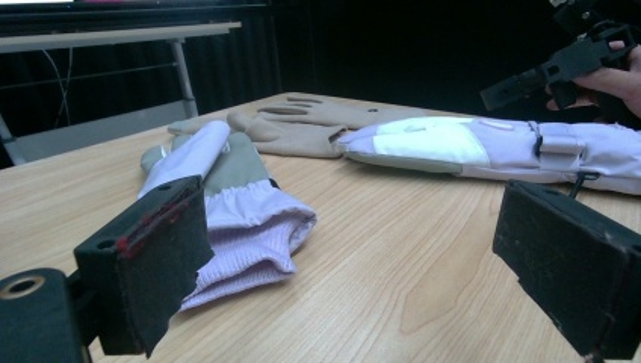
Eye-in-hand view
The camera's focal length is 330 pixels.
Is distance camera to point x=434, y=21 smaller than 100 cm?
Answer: Yes
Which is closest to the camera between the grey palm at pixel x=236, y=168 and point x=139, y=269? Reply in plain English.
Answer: It's point x=139, y=269.
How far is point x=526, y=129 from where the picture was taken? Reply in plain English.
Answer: Maybe 27.7 cm.
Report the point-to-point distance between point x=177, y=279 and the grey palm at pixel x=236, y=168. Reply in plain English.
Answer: That's roughly 20.3 cm.
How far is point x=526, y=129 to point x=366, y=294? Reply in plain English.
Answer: About 20.8 cm apart.
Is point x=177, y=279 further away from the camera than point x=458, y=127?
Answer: No
